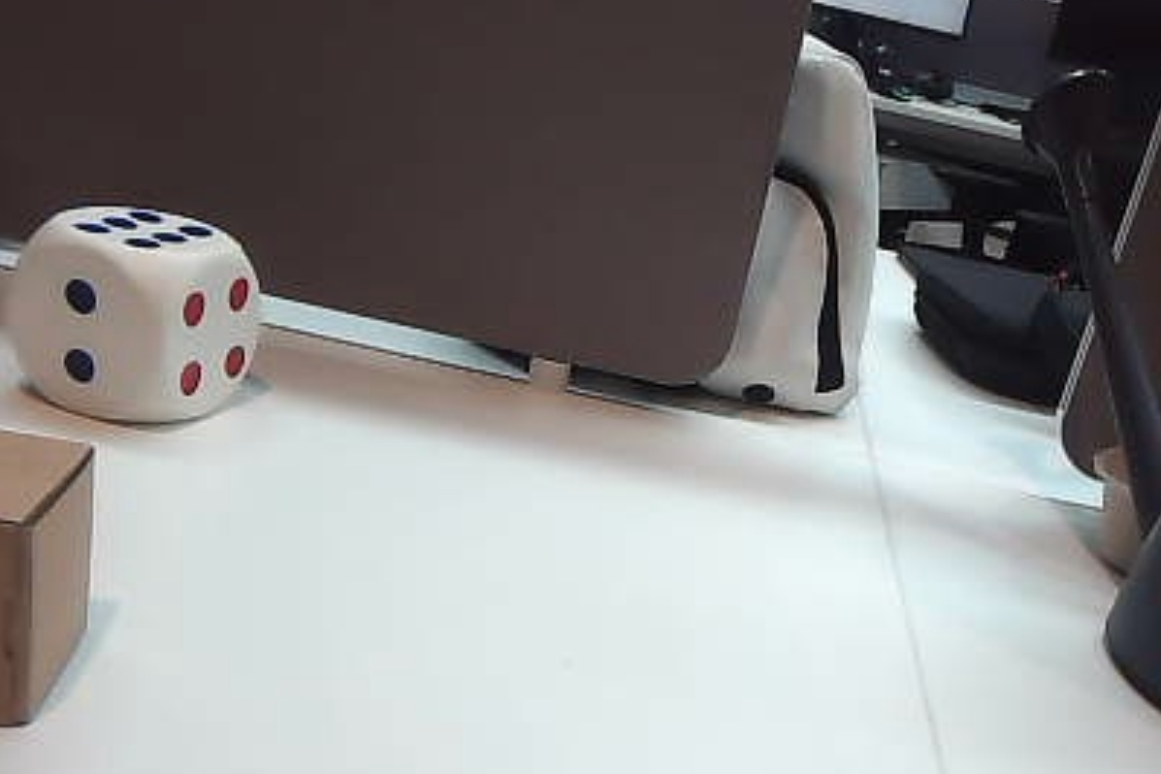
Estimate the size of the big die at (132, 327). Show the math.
Actual size ~ 10.4 cm
Opposite edges: (132, 208), (132, 420)
Size in the image = 420 - 208 = 212 px
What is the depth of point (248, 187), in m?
0.732
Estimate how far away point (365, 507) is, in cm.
58.4
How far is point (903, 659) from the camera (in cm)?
56.4
